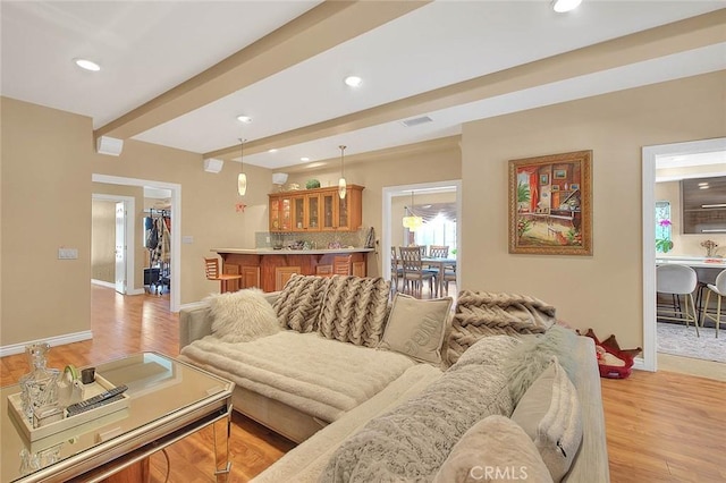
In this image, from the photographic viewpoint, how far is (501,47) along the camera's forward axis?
2346mm

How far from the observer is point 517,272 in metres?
3.59

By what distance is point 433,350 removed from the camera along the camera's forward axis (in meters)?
2.05

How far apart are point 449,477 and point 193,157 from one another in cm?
593

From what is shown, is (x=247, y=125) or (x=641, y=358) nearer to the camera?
(x=641, y=358)

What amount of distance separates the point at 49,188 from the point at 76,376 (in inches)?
126

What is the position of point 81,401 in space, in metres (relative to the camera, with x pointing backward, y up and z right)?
(-1.37, -0.68, -1.19)

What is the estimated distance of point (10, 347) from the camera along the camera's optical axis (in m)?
3.33

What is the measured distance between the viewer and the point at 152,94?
3145mm

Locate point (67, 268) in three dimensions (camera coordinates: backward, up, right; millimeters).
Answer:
(-3691, -302, -3351)

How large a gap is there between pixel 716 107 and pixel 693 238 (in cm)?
386

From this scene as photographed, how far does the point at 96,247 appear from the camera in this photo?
8.18 metres

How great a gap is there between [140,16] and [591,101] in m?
3.83

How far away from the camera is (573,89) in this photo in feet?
9.99

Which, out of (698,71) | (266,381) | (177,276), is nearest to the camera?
(266,381)

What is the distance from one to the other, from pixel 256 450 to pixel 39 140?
397cm

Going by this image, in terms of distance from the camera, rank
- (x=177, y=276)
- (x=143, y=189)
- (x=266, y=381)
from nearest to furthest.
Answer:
1. (x=266, y=381)
2. (x=177, y=276)
3. (x=143, y=189)

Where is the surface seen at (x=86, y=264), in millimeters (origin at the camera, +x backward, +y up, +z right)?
(-3822, -273, -3243)

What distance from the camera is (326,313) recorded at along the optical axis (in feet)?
8.21

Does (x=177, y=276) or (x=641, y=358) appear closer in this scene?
(x=641, y=358)

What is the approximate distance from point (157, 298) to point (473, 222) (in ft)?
20.1

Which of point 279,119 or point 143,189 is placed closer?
point 279,119

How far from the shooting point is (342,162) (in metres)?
5.86
